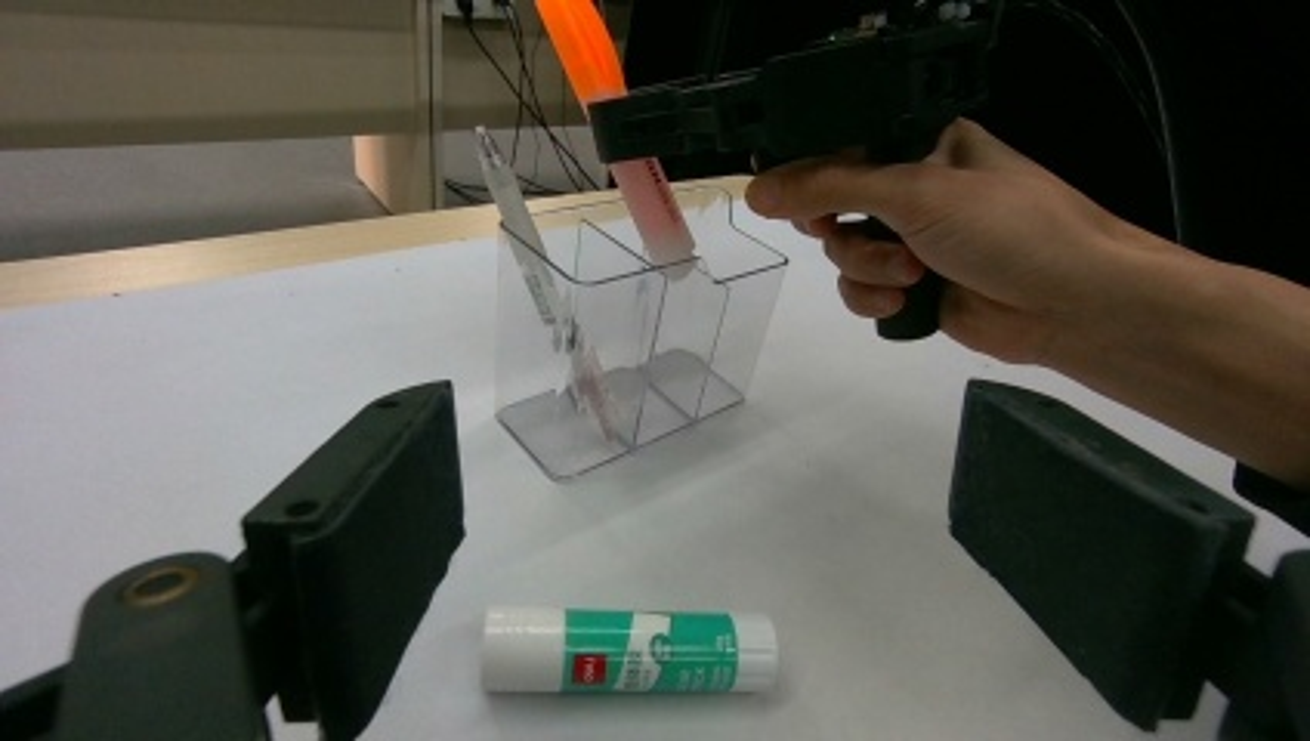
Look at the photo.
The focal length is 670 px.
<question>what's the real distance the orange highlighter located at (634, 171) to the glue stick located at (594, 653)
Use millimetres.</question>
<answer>Approximately 181 mm.</answer>
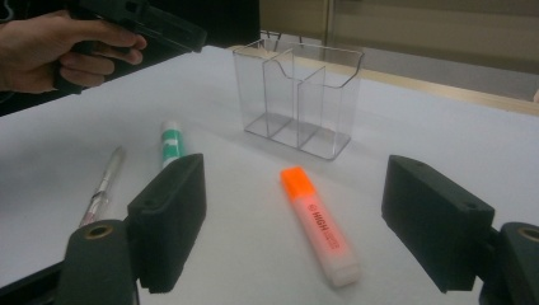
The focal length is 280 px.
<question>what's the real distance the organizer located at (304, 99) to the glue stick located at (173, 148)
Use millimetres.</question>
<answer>Approximately 146 mm.</answer>
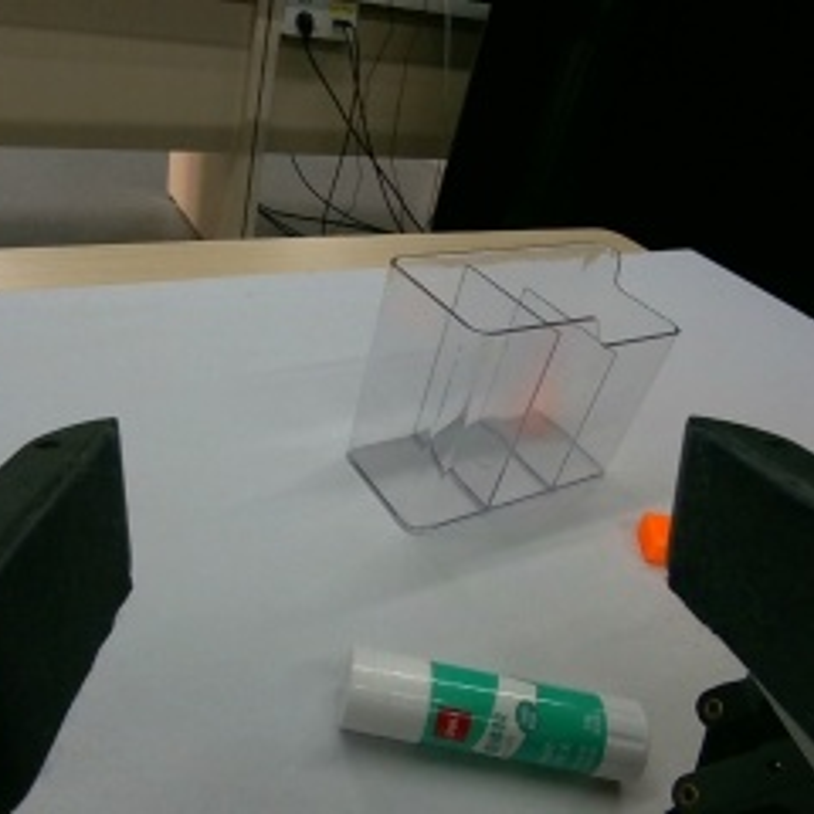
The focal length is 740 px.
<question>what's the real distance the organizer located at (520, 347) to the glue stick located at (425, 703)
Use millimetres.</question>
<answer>Approximately 128 mm.</answer>
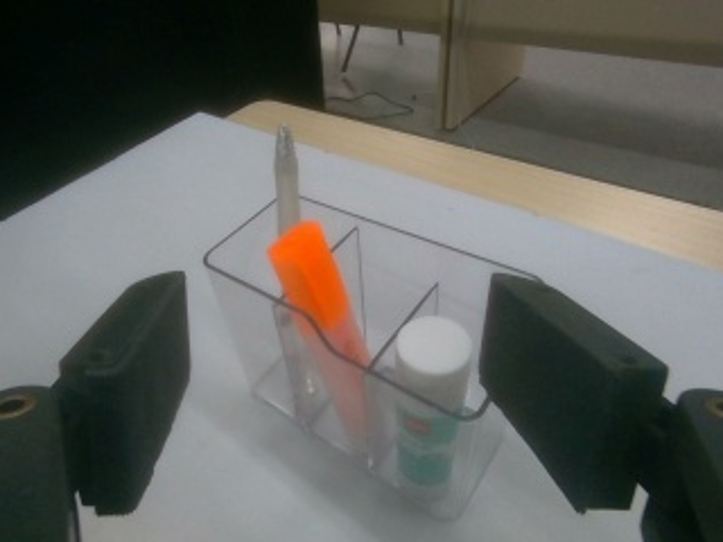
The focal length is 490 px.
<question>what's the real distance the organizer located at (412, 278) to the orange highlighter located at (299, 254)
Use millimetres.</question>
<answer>Approximately 63 mm.</answer>
